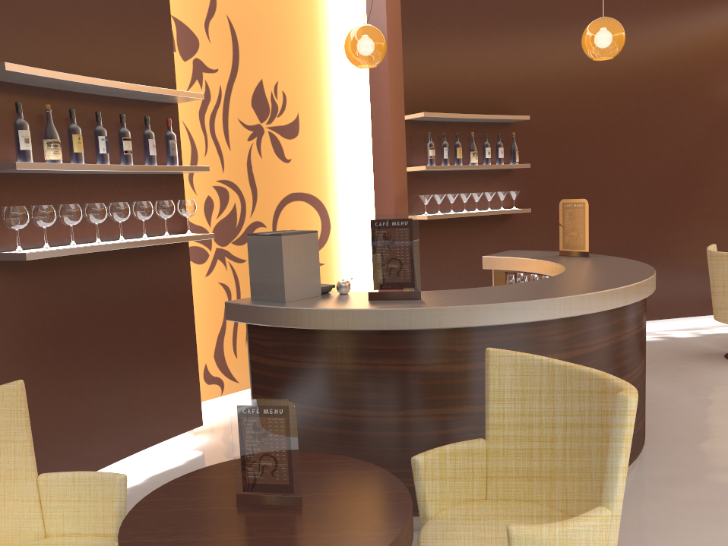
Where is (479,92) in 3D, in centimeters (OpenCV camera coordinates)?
(109, -170, 633)

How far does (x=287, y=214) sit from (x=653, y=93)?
13.5ft

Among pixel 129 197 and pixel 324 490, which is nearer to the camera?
pixel 324 490

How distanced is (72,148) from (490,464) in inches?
104

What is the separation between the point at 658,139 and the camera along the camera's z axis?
281 inches

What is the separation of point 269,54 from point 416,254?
3.27 meters

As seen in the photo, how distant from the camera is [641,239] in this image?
23.7 ft

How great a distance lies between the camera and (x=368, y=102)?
260 inches

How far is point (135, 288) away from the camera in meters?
4.11

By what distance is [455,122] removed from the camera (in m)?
6.21

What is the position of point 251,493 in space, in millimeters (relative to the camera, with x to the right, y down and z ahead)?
(-345, 679, 2073)

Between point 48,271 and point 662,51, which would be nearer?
point 48,271

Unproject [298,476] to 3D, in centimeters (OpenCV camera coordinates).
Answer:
(-20, 62, 204)

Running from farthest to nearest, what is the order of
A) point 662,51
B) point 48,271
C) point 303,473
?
1. point 662,51
2. point 48,271
3. point 303,473

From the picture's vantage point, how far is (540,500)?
8.03ft

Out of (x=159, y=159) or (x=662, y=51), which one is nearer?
(x=159, y=159)

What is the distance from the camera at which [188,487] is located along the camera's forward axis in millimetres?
2221

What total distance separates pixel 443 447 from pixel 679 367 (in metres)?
4.16

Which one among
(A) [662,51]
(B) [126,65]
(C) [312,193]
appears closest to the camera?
(B) [126,65]

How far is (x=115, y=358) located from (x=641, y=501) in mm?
3014

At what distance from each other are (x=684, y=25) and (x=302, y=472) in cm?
681

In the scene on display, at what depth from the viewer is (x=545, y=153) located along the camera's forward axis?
674 centimetres

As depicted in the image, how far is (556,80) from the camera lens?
6715 millimetres
